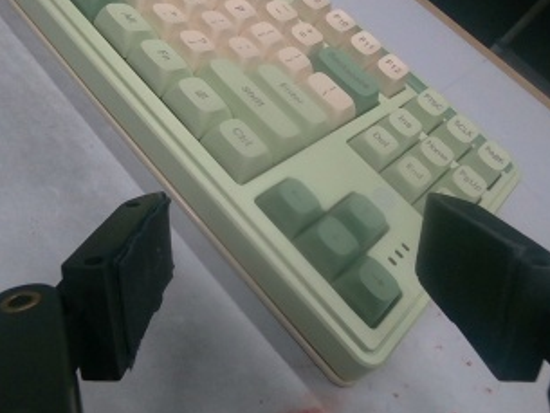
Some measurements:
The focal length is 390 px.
For this image, determine the depth of the surface at <410, 193>.
Answer:
About 0.163 meters from the camera.
What's the distance between the surface at <403, 302> and the surface at <338, 69>?
Answer:
Approximately 0.110 meters.
Give a pixel on any arrow keys, and its distance along the optical axis in m.
Answer:
<334, 235>, 0.131 meters
